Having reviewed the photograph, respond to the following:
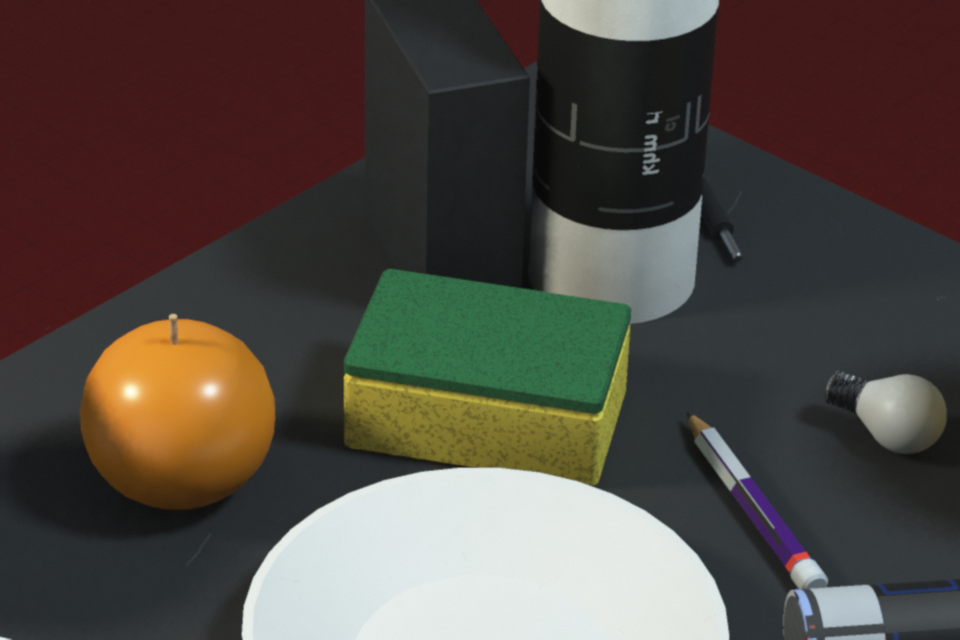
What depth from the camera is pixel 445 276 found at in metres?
0.970

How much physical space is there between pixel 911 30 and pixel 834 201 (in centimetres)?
159.7

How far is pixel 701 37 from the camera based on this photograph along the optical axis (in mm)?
925

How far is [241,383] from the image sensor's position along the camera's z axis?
0.868 m

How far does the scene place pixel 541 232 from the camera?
97.7 centimetres

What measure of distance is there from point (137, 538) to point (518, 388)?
13.0cm

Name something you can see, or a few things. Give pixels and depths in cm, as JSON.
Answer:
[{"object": "sponge", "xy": [486, 376], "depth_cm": 89.3}, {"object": "bulb", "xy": [893, 409], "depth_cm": 91.0}]

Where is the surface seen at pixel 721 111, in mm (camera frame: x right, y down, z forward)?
(215, -185, 2481)

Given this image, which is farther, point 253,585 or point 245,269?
point 245,269

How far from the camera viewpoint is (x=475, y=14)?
3.166ft

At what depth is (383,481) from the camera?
34.39 inches

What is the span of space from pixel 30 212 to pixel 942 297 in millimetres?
1435

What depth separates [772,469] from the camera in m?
0.917

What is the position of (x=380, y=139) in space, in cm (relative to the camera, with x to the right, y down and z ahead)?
(-3.5, -6.4, 99.2)

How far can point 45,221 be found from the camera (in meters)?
2.315

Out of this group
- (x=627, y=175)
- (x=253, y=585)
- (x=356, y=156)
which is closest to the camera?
(x=253, y=585)

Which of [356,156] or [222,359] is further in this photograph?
[356,156]

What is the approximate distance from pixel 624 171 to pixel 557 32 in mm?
54
